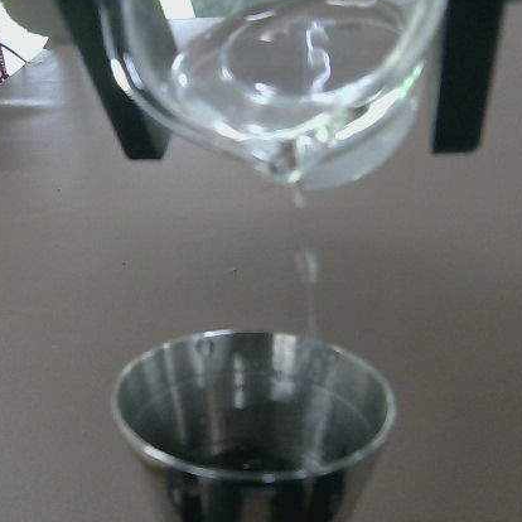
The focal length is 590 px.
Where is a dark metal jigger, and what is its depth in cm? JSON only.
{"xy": [255, 440], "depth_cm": 12.2}
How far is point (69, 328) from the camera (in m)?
0.43
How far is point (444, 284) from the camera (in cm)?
41.9
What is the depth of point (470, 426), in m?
0.32
